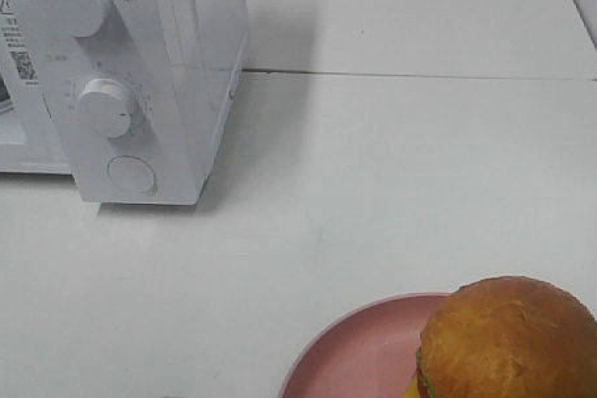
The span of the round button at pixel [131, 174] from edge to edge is 3.6 cm.
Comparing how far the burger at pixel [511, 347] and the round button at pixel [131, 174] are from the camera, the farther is the round button.
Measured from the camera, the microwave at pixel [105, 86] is 44.2 cm away.
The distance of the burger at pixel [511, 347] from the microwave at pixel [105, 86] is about 31.7 cm.
